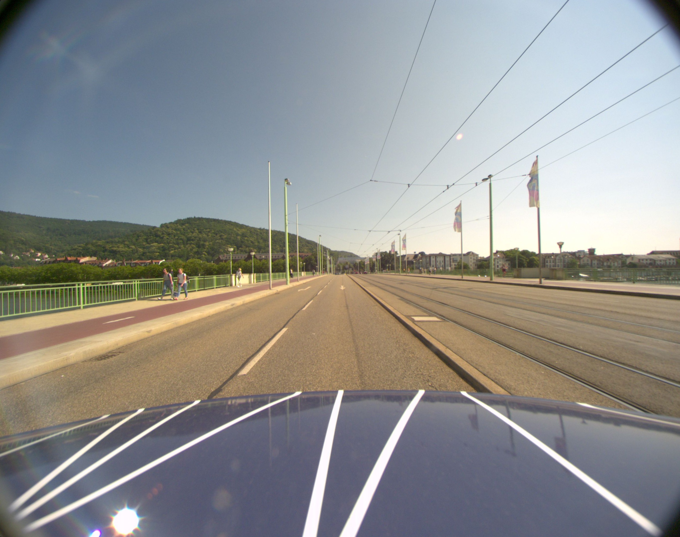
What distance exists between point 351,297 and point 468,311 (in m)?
6.90

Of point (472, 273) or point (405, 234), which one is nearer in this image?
point (472, 273)

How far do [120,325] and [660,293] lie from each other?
23121mm

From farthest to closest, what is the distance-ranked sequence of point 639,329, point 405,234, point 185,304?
point 405,234 > point 185,304 > point 639,329

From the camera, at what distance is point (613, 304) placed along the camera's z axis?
9.86 m

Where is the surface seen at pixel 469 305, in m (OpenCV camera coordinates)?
(5.34, 1.40, 9.92)

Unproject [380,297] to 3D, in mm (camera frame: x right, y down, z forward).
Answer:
(2057, 1410, 12519)

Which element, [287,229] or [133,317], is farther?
[287,229]

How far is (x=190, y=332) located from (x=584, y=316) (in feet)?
38.8

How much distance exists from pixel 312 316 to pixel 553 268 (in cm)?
2765

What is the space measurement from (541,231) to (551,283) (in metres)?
4.59

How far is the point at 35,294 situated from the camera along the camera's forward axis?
310 inches

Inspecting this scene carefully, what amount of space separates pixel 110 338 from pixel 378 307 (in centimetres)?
840

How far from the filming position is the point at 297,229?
99.6 feet

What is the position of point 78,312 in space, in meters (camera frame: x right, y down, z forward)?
(-10.16, 1.61, 9.23)

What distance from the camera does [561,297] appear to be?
40.7 ft

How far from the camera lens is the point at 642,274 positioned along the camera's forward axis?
15823mm

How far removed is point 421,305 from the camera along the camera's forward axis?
32.4 ft

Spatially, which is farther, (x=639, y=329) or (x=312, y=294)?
(x=312, y=294)

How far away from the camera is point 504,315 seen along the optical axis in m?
7.65

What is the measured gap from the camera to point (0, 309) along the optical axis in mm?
7088

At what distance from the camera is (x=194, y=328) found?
7448 millimetres

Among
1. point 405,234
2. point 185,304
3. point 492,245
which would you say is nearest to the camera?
point 185,304
